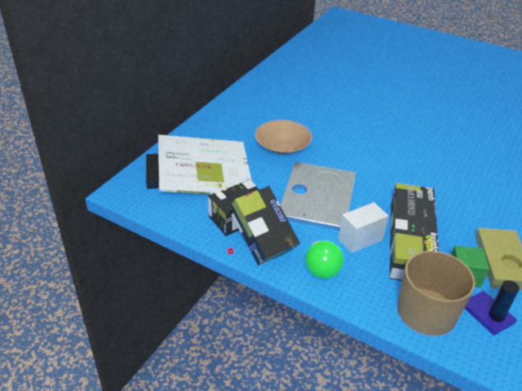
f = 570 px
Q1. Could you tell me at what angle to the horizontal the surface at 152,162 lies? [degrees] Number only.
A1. 0

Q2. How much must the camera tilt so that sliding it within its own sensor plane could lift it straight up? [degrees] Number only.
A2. 40

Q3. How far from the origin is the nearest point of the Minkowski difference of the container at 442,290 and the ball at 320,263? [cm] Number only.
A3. 8.7

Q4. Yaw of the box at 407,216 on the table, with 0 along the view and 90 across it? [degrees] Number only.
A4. 9

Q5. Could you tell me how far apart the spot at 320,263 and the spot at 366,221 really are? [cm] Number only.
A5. 11.2

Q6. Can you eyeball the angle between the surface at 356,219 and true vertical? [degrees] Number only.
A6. 90

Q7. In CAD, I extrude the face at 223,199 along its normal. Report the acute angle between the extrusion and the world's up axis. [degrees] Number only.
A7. 0

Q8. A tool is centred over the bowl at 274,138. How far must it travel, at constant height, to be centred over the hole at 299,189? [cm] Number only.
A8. 14.0

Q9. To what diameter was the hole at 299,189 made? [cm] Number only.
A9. 2.8

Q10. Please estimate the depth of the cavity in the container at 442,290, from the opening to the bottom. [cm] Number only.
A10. 7.5

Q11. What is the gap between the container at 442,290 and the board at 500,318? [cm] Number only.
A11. 1.1

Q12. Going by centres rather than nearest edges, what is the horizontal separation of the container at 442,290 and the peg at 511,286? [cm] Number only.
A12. 9.4

